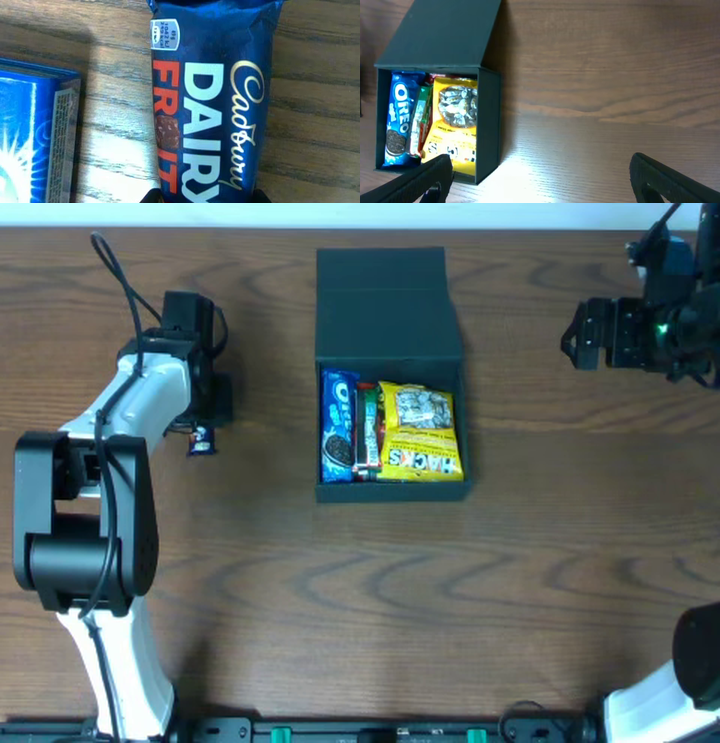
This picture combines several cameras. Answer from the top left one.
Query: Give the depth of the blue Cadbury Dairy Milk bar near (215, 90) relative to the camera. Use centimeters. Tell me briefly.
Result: Approximately 7 cm.
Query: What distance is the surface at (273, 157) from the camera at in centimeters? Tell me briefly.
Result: Maybe 9 cm.
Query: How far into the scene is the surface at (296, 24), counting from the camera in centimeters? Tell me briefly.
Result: I'd say 8 cm.
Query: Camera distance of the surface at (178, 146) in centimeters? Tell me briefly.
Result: Close to 7 cm.
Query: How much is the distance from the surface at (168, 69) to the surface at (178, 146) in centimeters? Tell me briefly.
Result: Around 2 cm, point to point.
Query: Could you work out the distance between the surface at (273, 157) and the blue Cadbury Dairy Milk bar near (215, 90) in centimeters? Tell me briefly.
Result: Approximately 4 cm.
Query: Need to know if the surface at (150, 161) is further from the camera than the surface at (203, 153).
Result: Yes
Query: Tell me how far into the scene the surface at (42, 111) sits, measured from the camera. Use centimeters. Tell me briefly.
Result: It's about 8 cm away.
